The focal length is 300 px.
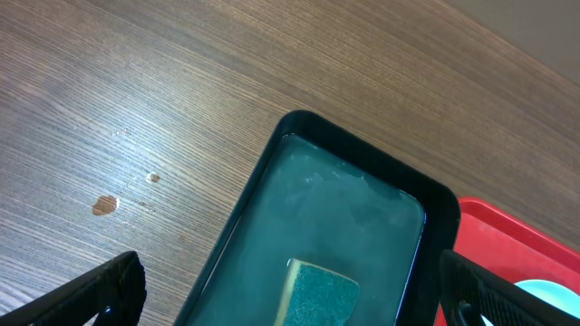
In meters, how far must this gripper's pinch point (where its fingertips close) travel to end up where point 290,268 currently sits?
0.16

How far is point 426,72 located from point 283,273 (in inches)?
11.20

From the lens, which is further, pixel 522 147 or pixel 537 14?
pixel 537 14

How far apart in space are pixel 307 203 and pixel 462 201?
0.17 m

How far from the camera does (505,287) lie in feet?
0.22

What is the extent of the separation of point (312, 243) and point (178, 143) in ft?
0.49

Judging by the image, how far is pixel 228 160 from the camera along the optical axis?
0.27 meters

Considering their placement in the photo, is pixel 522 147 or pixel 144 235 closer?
pixel 144 235

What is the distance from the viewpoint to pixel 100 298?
75mm

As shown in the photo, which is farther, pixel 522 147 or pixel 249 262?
pixel 522 147

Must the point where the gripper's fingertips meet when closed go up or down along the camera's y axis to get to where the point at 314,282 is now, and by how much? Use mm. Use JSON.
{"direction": "down", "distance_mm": 59}

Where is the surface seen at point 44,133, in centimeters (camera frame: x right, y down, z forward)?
(-20.2, -2.5, 23.9)

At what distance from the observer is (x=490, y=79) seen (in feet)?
1.24

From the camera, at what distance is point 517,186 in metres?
0.34

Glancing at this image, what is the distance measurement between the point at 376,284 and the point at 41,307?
0.854 ft

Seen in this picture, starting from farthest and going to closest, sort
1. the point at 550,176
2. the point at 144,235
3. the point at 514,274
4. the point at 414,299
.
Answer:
the point at 550,176, the point at 514,274, the point at 414,299, the point at 144,235

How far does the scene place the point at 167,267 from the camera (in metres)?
0.24

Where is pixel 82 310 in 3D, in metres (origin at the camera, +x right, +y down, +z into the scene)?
(-0.050, 0.035, 0.069)

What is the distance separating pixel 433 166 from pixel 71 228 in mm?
345

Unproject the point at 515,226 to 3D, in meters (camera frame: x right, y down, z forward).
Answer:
(0.241, 0.068, 0.311)

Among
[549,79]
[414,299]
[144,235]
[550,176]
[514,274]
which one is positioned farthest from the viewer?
[549,79]

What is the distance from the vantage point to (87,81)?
258 mm

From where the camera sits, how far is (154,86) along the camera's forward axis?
10.68 inches

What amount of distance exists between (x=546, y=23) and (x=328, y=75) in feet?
1.18

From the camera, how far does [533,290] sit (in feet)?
0.98

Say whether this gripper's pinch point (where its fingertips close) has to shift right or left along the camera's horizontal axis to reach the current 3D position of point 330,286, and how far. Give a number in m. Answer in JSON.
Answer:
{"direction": "right", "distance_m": 0.033}

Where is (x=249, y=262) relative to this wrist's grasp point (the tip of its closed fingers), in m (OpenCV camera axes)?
(-0.034, 0.050, 0.154)
